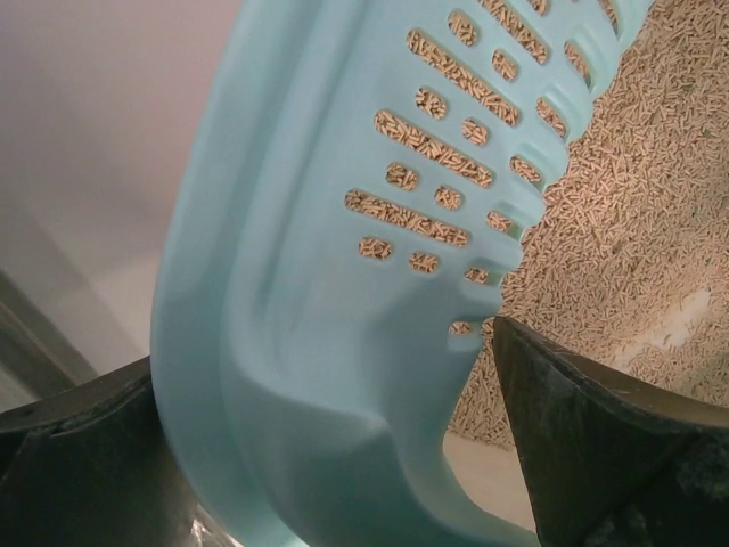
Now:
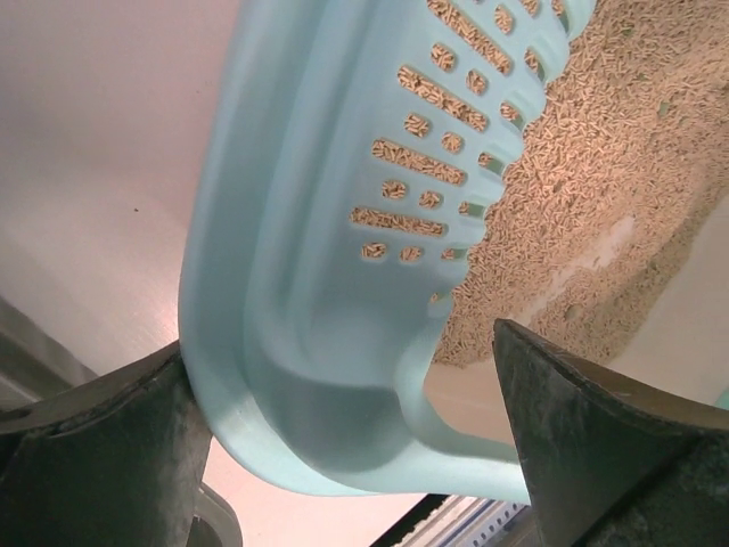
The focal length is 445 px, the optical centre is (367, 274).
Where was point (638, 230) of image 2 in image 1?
[715, 307]
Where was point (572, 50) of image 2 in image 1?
[627, 102]
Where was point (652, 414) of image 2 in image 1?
on the gripper
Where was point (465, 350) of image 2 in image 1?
hidden
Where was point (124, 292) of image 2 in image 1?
hidden
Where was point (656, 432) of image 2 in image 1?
on the gripper
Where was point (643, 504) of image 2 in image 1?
on the gripper
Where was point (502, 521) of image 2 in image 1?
out of view
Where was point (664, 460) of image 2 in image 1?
on the gripper
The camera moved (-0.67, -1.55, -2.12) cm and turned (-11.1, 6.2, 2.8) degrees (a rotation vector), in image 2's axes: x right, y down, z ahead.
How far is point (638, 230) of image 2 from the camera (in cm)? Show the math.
Same point in image 1: (715, 307)
Lens distortion: small
Corrected for the turn = (715, 307) rotated by (11.1, -6.2, -2.8) degrees = (645, 206)
Parallax in y = 206 − 230 = -24 px
Pixels from centre = 206 − 274 = -68 px
Depth = (focal length × move down − pixels from centre × move ahead) / parallax = (445 × (-1.55) − (-68) × (-2.12)) / (-24) = (-689.75 − 144.16) / (-24) = -833.91 / (-24) = 34.7 cm
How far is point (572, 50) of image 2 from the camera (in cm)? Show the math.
Same point in image 1: (627, 102)
Lens distortion: small
Corrected for the turn = (627, 102) rotated by (11.1, -6.2, -2.8) degrees = (577, -5)
Parallax in y = -5 − 50 = -55 px
Pixels from centre = -5 − 274 = -279 px
Depth = (focal length × move down − pixels from centre × move ahead) / parallax = (445 × (-1.55) − (-279) × (-2.12)) / (-55) = (-689.75 − 591.48) / (-55) = -1281.23 / (-55) = 23.3 cm
